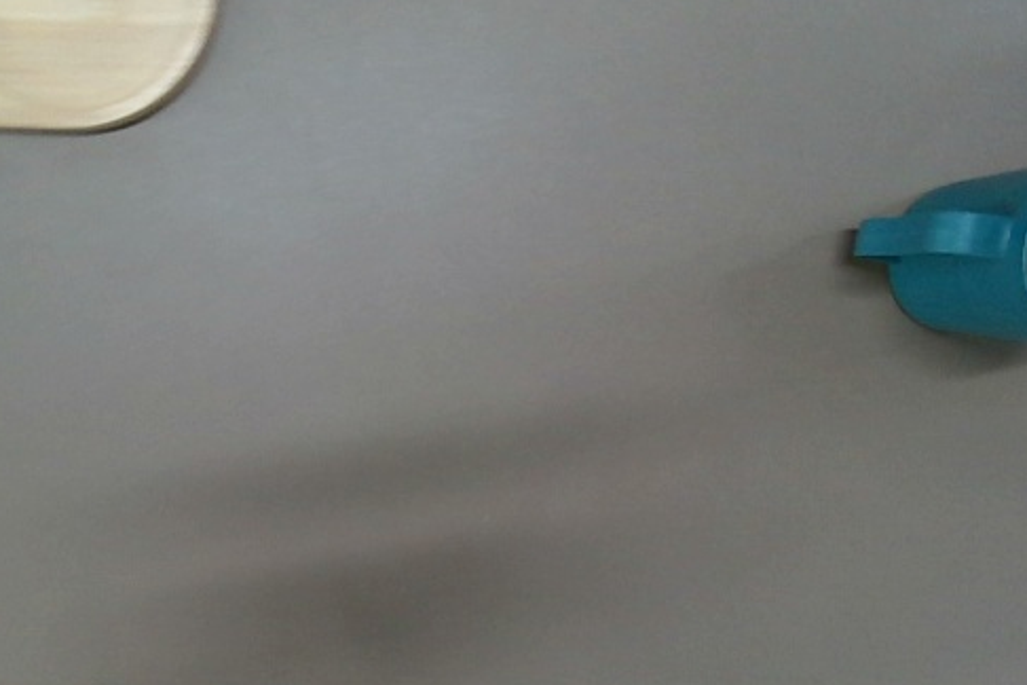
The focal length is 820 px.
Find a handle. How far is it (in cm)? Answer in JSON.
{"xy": [966, 235], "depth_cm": 32.8}
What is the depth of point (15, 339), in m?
0.399
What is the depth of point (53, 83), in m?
0.373
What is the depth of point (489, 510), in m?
0.424
